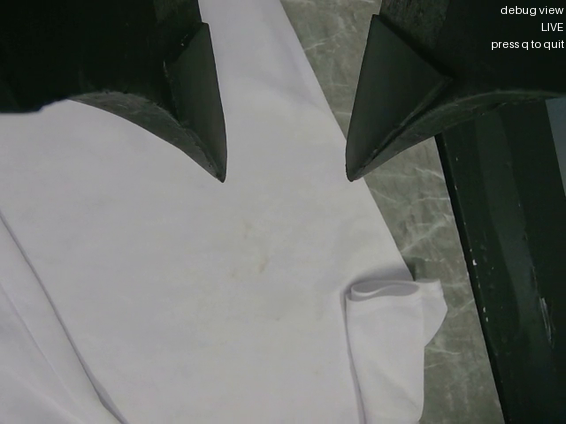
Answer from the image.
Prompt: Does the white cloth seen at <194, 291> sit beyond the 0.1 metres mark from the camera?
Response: yes

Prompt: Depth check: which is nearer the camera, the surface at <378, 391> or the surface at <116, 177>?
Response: surface at <116, 177>

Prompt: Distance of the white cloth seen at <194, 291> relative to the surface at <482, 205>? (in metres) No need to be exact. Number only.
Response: 0.29

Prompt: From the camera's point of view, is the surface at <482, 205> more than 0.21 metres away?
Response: yes

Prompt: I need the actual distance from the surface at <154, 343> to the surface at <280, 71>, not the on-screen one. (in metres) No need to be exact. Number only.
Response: 0.25

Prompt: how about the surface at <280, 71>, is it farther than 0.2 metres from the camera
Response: yes

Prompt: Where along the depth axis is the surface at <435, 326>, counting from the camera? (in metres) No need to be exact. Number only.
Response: 0.32

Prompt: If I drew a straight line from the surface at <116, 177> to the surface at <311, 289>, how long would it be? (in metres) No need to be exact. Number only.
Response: 0.19

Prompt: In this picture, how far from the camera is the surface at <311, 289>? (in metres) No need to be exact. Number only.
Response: 0.32

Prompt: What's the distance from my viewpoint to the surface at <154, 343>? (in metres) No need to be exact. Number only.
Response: 0.30

